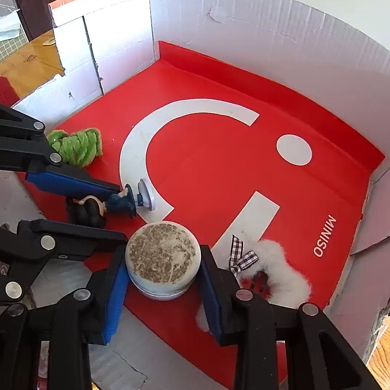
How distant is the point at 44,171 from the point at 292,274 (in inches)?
5.60

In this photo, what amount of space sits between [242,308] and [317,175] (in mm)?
132

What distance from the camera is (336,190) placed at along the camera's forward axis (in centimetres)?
15.5

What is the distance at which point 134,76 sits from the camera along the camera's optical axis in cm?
21.5

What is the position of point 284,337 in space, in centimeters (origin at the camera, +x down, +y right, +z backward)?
(5.1, 3.5, -6.6)

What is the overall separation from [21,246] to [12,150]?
0.174ft

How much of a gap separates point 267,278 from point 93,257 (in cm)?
9.9

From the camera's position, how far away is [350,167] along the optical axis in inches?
6.46

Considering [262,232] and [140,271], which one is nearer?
[140,271]

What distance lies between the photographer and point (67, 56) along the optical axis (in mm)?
144

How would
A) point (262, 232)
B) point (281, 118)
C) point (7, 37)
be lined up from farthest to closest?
point (7, 37) → point (281, 118) → point (262, 232)

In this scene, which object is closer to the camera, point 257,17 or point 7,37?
point 257,17

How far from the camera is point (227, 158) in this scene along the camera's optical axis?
16.6 cm

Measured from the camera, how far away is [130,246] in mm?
96

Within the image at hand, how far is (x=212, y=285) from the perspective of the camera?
0.085 metres

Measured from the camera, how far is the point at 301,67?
0.150m

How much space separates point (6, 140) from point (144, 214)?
0.094 m

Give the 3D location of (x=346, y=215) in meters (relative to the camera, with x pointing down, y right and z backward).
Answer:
(0.015, 0.117, -0.145)

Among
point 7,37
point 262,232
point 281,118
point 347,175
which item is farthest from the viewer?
point 7,37

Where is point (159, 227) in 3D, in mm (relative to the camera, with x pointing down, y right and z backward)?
(15, -16, -103)

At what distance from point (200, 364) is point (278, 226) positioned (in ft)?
0.313

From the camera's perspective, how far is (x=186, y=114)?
0.187 metres
